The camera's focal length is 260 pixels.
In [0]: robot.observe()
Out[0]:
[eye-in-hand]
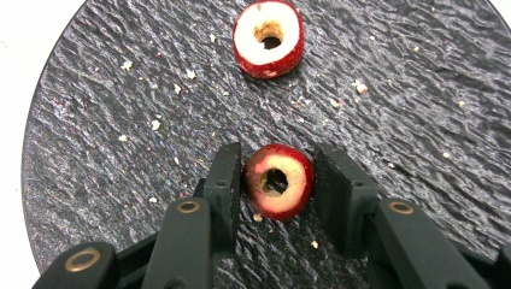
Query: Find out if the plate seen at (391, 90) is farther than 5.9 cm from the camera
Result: yes
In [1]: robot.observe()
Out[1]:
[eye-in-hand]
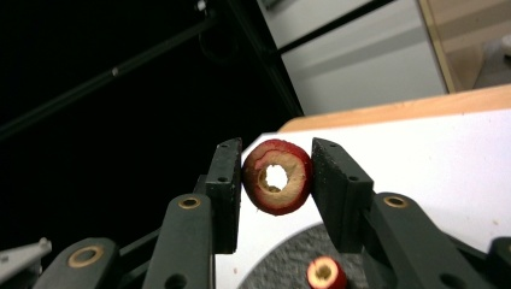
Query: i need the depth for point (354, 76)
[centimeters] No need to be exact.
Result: 150 cm
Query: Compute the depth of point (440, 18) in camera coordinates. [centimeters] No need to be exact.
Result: 115 cm
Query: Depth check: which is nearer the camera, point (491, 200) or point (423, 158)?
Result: point (491, 200)
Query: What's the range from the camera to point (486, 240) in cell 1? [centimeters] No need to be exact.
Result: 19 cm
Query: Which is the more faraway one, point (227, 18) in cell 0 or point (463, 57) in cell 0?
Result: point (227, 18) in cell 0
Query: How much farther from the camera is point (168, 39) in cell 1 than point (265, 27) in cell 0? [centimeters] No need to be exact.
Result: 119 cm
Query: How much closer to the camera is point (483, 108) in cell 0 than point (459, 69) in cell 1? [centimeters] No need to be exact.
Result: 114 cm
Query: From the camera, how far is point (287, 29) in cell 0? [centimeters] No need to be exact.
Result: 10 cm
